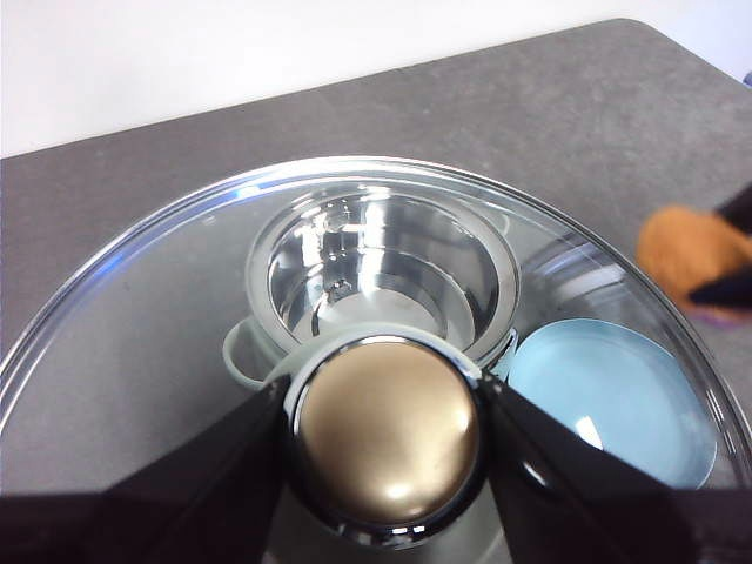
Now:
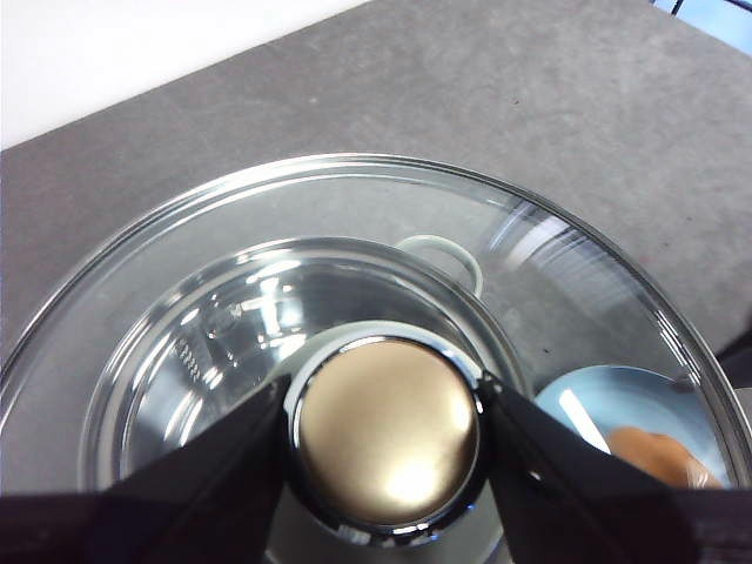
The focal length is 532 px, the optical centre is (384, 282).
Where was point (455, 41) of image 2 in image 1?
[549, 85]
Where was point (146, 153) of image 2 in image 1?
[299, 128]
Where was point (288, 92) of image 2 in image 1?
[408, 103]
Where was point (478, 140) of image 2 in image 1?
[549, 158]
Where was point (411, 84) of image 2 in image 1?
[505, 111]
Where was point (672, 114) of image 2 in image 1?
[723, 165]
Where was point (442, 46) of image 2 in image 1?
[537, 87]
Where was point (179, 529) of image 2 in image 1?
on the gripper
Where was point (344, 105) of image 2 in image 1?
[449, 118]
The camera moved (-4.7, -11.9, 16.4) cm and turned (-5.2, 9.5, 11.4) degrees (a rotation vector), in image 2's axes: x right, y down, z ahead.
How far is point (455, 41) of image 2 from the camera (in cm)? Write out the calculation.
Match in image 1: (549, 85)
Lens distortion: small
Without the rotation = (549, 85) rotated by (5.2, -9.5, -11.4) degrees = (415, 15)
Disparity in x = 415 - 455 = -40 px
Pixels from centre = 415 - 384 = 31 px
Depth = (focal length × move right - pixels from centre × move ahead) / disparity = (532 × (-4.7) - 31 × 16.4) / (-40) = (-2500.4 - 508.4) / (-40) = -3008.8 / (-40) = 75.2 cm
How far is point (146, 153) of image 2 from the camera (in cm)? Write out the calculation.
Match in image 1: (299, 128)
Lens distortion: small
Without the rotation = (299, 128) rotated by (5.2, -9.5, -11.4) degrees = (165, 96)
Disparity in y = 96 - 153 = -57 px
Pixels from centre = 96 - 282 = -186 px
Depth = (focal length × move down - pixels from centre × move ahead) / disparity = (532 × (-11.9) - (-186) × 16.4) / (-57) = (-6330.8 - (-3050.4)) / (-57) = -3280.4 / (-57) = 57.6 cm
